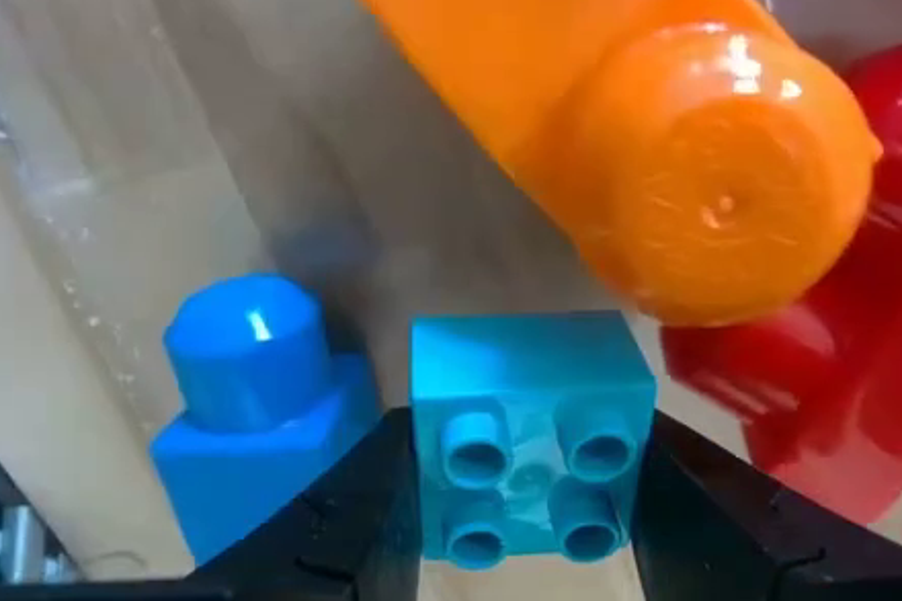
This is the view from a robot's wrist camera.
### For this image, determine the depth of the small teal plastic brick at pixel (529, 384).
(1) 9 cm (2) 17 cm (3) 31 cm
1

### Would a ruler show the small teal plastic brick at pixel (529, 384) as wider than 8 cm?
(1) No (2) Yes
1

